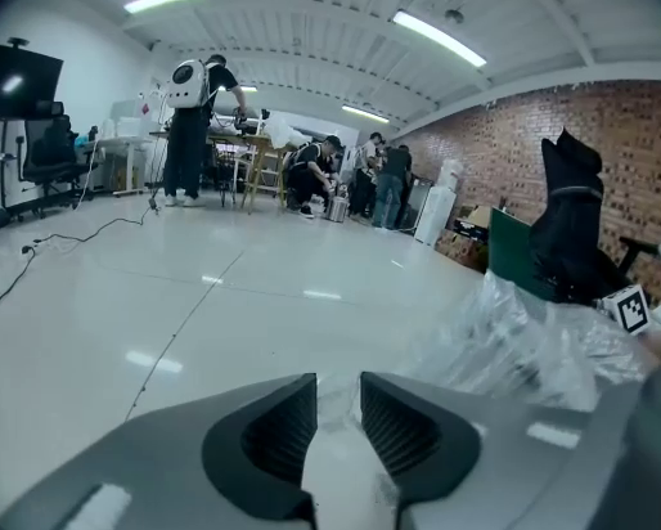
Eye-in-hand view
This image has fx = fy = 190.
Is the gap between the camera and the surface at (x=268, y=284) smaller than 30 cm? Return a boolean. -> False
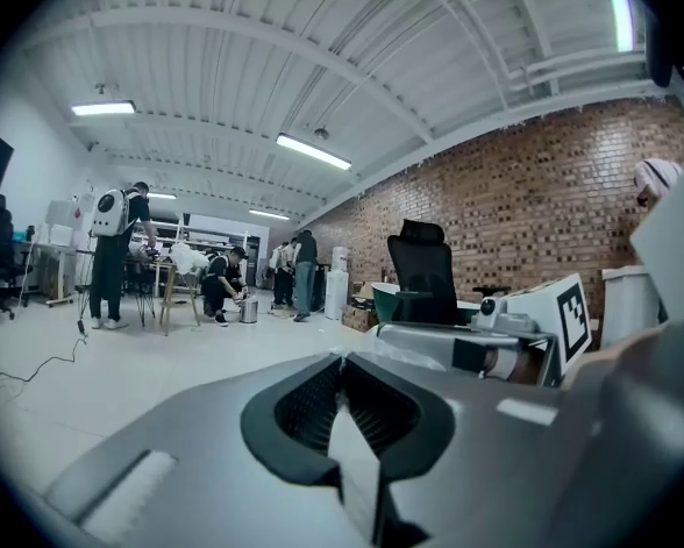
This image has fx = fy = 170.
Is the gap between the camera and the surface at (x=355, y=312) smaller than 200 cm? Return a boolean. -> False
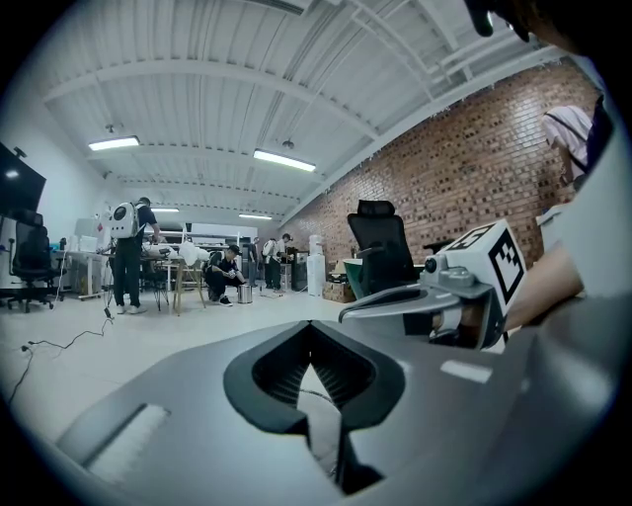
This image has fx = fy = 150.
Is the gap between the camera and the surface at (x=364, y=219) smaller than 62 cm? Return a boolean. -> False
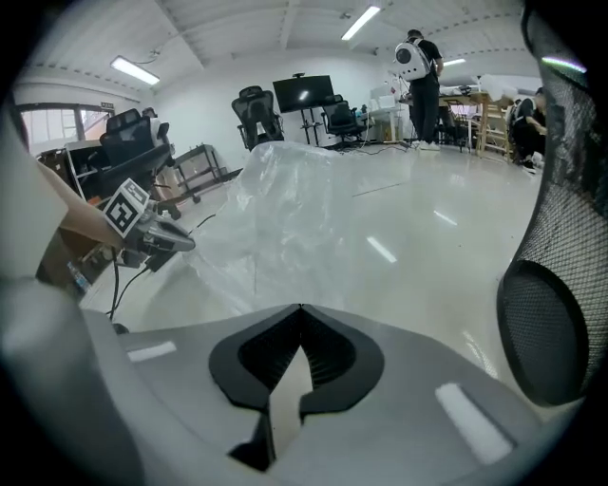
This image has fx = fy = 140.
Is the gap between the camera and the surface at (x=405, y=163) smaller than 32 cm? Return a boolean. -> False
